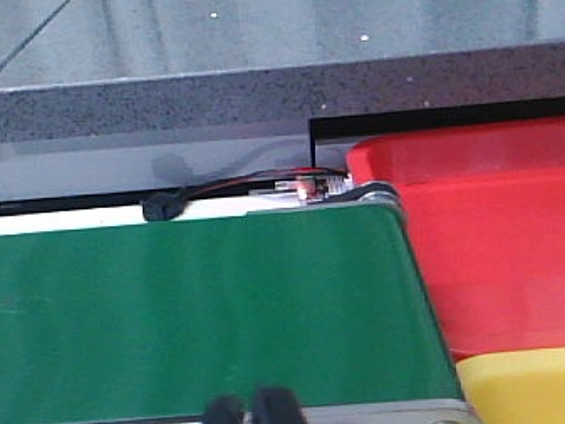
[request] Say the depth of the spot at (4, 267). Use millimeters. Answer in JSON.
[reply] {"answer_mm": 389}
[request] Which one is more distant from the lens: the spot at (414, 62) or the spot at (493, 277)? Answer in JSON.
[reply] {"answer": "spot at (414, 62)"}
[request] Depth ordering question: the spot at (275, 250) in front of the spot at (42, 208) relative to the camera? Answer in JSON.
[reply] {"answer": true}
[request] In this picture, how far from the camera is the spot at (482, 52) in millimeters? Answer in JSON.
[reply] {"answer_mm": 547}
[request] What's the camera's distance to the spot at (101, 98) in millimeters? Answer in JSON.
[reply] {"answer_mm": 554}
